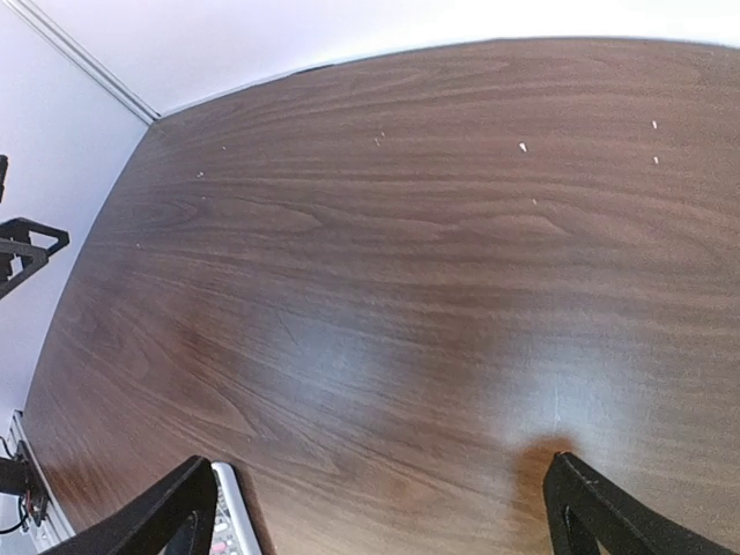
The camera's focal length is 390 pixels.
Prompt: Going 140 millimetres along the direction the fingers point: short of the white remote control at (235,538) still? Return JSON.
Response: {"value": false}

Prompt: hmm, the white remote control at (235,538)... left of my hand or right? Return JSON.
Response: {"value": "left"}

